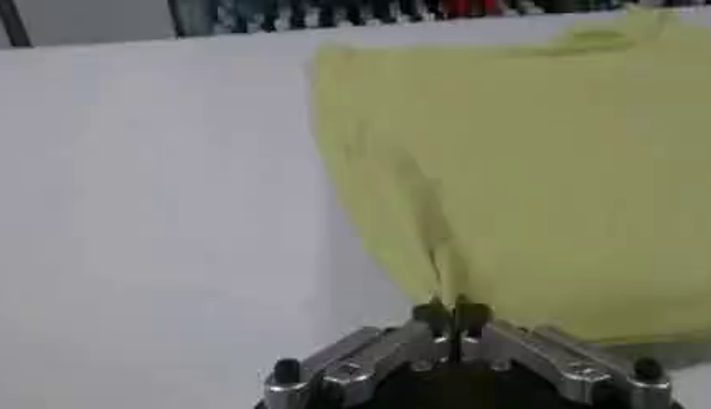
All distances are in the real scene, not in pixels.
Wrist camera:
As the crow flies, the spot at 678,98 to the spot at 203,398 is 16 inches.
The camera is separated from the spot at 678,98 by 17 inches.
The image puts the spot at 413,241 at a depth of 12 inches.
Checking the spot at 203,398 against the spot at 342,197, the one with less depth is the spot at 203,398.
Given the spot at 574,173 and the spot at 32,396, the farther one from the lens is the spot at 574,173.
In this image, the depth of the spot at 561,17 is roughly 25 inches.
